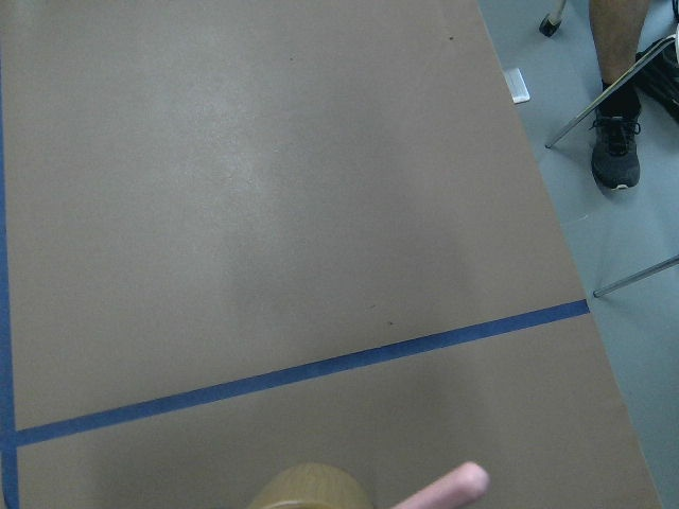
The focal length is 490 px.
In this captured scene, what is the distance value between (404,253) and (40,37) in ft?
1.126

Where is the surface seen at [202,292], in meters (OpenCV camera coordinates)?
(-0.098, 0.028, 0.346)

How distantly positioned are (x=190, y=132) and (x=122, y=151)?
0.173 feet

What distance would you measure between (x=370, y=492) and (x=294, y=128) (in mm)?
265

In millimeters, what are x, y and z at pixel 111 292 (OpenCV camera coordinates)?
(-160, 28, 344)

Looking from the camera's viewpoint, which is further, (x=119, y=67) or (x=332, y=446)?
(x=119, y=67)

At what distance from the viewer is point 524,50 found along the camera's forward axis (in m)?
1.410

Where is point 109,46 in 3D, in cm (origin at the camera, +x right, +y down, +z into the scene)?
(-18.8, -16.8, 39.8)

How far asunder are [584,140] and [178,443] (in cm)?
133.8

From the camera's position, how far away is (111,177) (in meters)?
0.367

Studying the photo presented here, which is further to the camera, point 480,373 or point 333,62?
point 333,62

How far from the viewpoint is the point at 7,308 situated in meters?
0.339

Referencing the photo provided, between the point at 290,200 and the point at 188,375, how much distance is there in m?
0.142

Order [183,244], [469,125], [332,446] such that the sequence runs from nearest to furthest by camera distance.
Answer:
[332,446], [183,244], [469,125]

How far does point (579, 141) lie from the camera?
52.31 inches

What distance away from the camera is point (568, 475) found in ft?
1.051

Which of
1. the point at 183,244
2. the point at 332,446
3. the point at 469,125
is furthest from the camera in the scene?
the point at 469,125

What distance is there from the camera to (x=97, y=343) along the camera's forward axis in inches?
13.16

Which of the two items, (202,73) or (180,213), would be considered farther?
(202,73)

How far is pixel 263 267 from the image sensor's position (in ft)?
1.153

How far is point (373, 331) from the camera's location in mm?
342

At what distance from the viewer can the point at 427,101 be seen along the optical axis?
391mm

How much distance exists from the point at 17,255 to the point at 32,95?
130 millimetres
